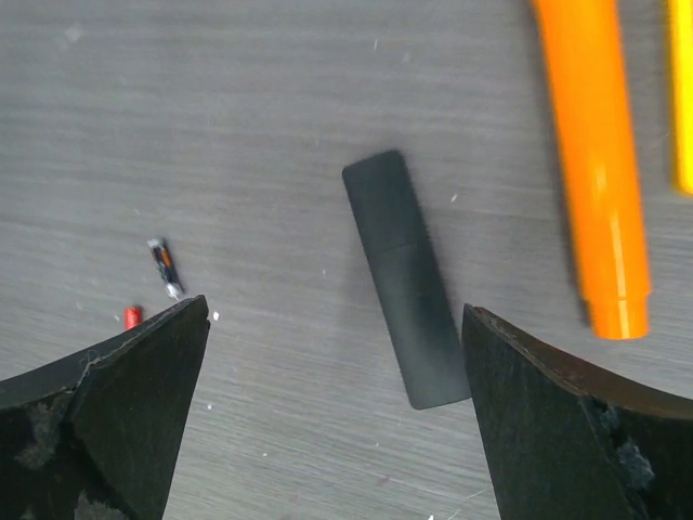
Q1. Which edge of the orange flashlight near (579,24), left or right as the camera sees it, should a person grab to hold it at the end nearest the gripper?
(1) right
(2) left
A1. 2

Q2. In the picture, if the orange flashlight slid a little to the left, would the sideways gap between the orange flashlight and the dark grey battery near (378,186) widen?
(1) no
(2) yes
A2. 1

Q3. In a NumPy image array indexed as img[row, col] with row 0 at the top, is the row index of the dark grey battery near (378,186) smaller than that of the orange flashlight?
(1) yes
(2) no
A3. 2

